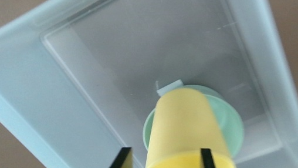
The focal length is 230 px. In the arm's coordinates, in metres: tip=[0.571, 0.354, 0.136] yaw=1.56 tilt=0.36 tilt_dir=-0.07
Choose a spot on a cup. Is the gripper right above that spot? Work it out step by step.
Cup: at (181, 123)
Going straight down, the gripper lands at: (173, 73)
Error right in the image ≈ 0.010 m
Error up in the image ≈ -0.010 m
Image right, in the arm's axes = (cos(yaw), sin(yaw)) = (cos(1.56), sin(1.56)) = (0.011, 1.000)
Image up, in the arm's axes = (-sin(yaw), cos(yaw)) = (-1.000, 0.011)
Move = error right × image right + error up × image up = 0.010 × (0.011, 1.000) + (-0.010) × (-1.000, 0.011) = (0.010, 0.010) m
New position = tip + move = (0.571, 0.354) + (0.010, 0.010) = (0.581, 0.364) m
Length of the move = √(0.010² + 0.010²) = 0.014 m
Lined up (within 0.02 m)? 0.014 < 0.02, so yes
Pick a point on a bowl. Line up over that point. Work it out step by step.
Bowl: at (233, 120)
Going straight down, the gripper lands at: (173, 73)
Error right in the image ≈ 0.076 m
Error up in the image ≈ -0.055 m
Image right, in the arm's axes = (cos(yaw), sin(yaw)) = (cos(1.56), sin(1.56)) = (0.011, 1.000)
Image up, in the arm's axes = (-sin(yaw), cos(yaw)) = (-1.000, 0.011)
Move = error right × image right + error up × image up = 0.076 × (0.011, 1.000) + (-0.055) × (-1.000, 0.011) = (0.056, 0.075) m
New position = tip + move = (0.571, 0.354) + (0.056, 0.075) = (0.627, 0.429) m
Length of the move = √(0.056² + 0.075²) = 0.094 m
Lined up to begin with (within 0.02 m)? 0.094 ≥ 0.02, so no
